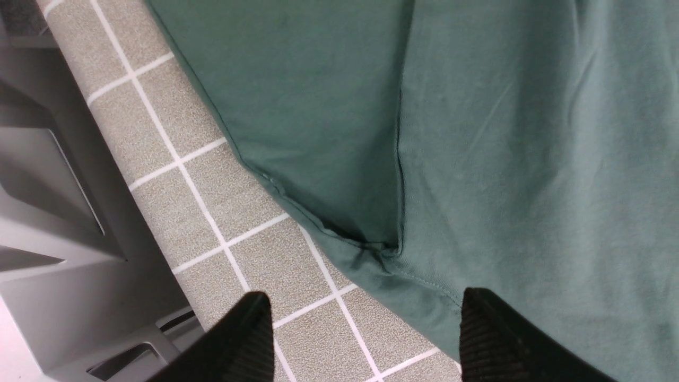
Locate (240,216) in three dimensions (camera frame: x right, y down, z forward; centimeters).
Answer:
(-5.6, 0.8, 24.8)

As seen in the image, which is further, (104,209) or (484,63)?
(104,209)

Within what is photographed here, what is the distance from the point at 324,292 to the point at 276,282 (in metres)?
0.025

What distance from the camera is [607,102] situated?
233 mm

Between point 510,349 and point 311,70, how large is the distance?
0.185 meters

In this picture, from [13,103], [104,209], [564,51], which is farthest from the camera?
[104,209]

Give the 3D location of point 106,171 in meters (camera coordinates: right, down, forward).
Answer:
(-0.247, -0.029, 0.492)

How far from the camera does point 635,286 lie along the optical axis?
0.794 feet

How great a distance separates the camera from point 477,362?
104 mm

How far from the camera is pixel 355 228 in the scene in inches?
9.52

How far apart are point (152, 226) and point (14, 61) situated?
0.331 m

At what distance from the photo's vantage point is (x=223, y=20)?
0.786 ft

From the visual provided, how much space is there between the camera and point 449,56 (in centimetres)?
23.5

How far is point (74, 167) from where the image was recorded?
18.09 inches

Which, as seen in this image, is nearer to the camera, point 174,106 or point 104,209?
point 174,106

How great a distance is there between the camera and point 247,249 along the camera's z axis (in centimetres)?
24.9

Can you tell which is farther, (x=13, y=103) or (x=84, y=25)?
(x=13, y=103)

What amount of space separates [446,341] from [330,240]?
78 millimetres

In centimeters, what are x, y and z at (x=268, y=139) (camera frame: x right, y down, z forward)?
(-4.1, -3.0, 24.1)

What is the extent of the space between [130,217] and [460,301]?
1.275 ft

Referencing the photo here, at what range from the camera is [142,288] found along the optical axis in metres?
0.486

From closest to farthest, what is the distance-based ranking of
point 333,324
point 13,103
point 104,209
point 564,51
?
point 564,51 < point 333,324 < point 13,103 < point 104,209

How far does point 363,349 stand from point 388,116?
0.121m
